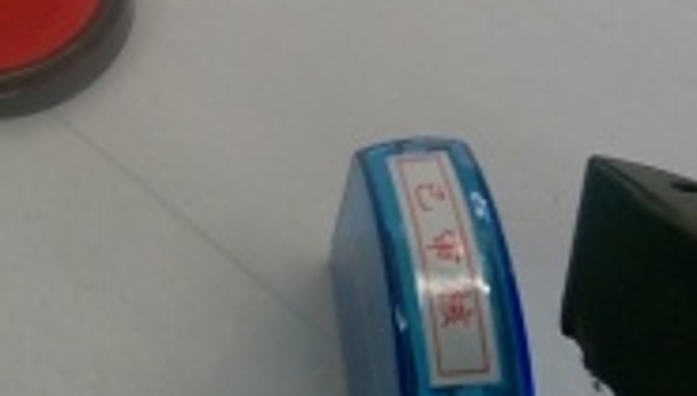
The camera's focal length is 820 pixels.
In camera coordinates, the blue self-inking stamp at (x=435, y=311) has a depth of 127 millimeters.
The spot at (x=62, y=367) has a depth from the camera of 174 millimeters.
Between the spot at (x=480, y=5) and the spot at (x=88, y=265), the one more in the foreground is the spot at (x=88, y=265).
